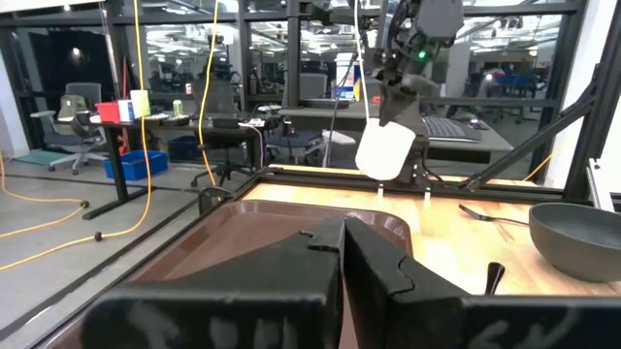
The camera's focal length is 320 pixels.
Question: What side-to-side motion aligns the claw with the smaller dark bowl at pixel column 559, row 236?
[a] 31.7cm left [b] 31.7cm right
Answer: [b] 31.7cm right

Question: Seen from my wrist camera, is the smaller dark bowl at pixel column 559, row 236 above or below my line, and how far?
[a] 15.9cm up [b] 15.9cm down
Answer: [b] 15.9cm down

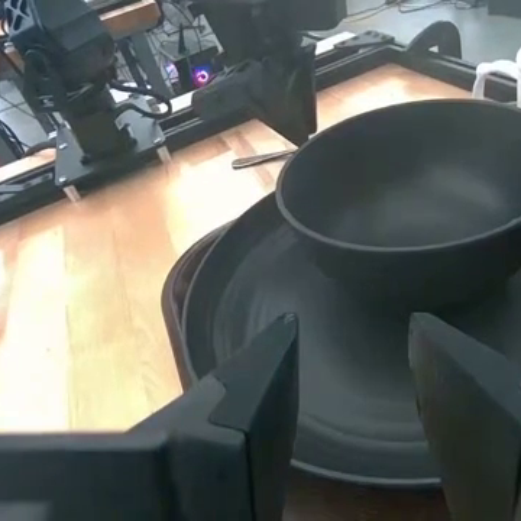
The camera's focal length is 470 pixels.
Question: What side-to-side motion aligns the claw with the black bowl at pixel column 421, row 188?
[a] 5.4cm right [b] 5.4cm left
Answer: [a] 5.4cm right

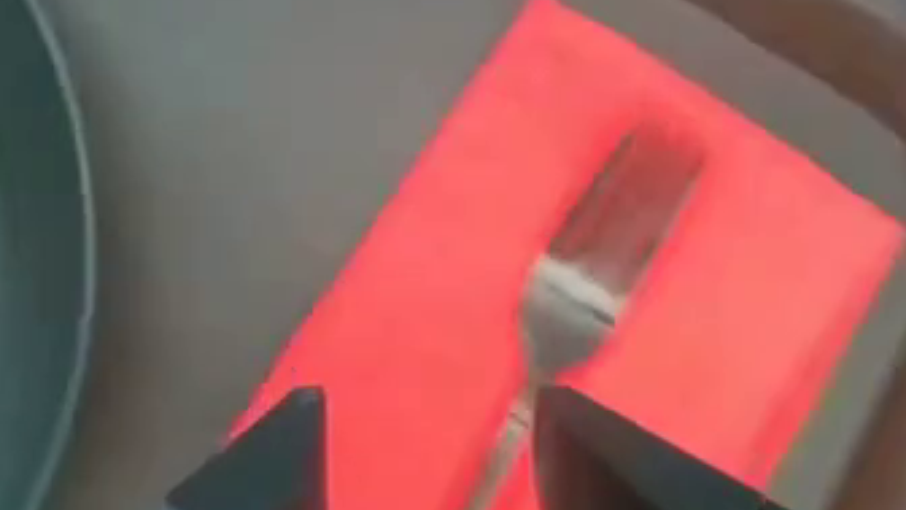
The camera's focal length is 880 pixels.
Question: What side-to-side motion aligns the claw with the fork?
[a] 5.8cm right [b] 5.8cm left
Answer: [a] 5.8cm right

